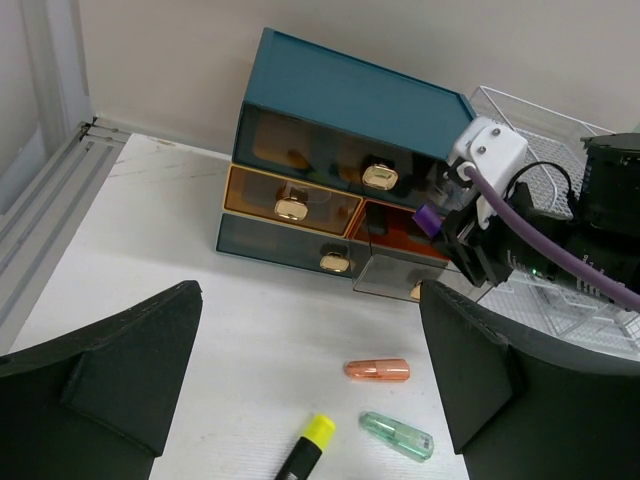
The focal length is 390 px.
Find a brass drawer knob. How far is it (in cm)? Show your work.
Position in the image: (378, 177)
Edges: (365, 170), (394, 184)
Apparent size = sqrt((394 - 365)^2 + (184 - 170)^2) = 32 px
Real size: about 3.8 cm
Depth = focal length * real size / apparent size = 390 * 3.8 / 32 = 46.3 cm
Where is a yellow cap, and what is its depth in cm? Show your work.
Position in the image: (321, 429)
Edges: (313, 442), (329, 419)
Apparent size = sqrt((329 - 313)^2 + (442 - 419)^2) = 28 px
Real size: about 2.8 cm
Depth = focal length * real size / apparent size = 390 * 2.8 / 28 = 39.0 cm
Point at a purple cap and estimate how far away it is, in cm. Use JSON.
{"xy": [425, 217], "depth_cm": 42.3}
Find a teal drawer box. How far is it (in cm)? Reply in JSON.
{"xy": [330, 119], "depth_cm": 42.0}
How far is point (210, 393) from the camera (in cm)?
41.1
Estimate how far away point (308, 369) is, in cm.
46.7
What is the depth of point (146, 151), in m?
0.65
